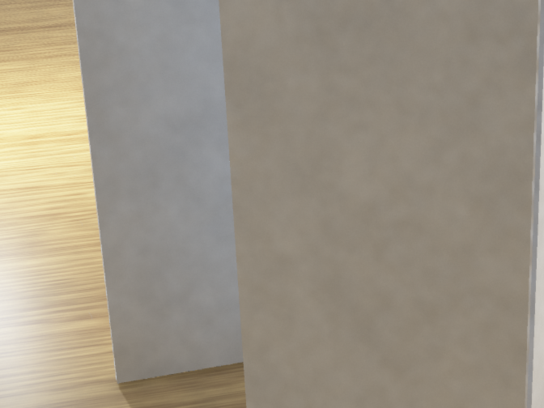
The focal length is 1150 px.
### Pixel column 340, row 74 is how far from the camera (cm)?
83.6

### Estimate the distance that separates pixel column 301, row 398 and pixel column 495, row 108. Give it in cm.
30.8

### In terms of distance from the camera, does pixel column 57, row 105 exceed pixel column 301, row 398?
yes

### Say the depth of pixel column 226, row 347. Give it in cm.
119.9

### For pixel column 495, row 108 and pixel column 170, row 329, which is farther from the camera?
pixel column 170, row 329

